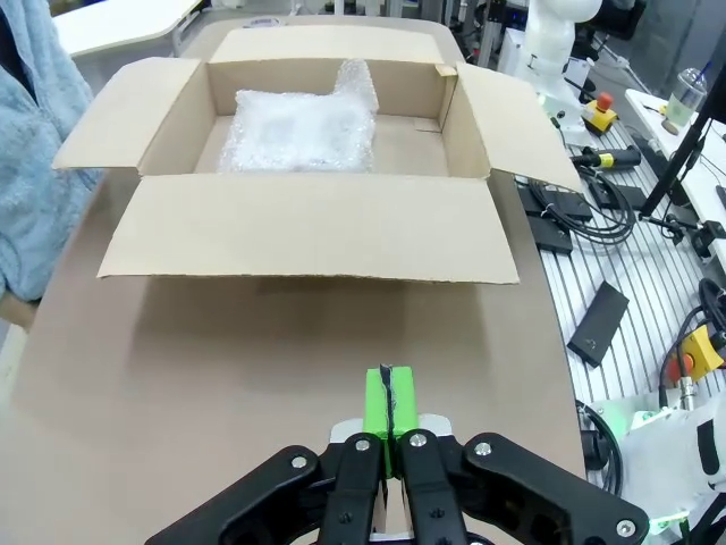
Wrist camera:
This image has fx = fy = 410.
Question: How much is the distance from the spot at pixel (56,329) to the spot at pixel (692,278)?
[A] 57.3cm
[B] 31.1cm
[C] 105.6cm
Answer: C

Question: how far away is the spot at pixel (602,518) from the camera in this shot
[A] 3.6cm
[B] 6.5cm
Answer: B

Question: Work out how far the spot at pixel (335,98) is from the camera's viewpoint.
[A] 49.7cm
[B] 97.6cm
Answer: A

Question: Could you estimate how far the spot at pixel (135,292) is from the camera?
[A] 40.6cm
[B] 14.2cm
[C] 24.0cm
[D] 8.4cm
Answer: A

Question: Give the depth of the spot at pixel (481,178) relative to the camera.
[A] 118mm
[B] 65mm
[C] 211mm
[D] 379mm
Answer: D

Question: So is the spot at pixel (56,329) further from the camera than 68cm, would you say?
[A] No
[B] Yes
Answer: A

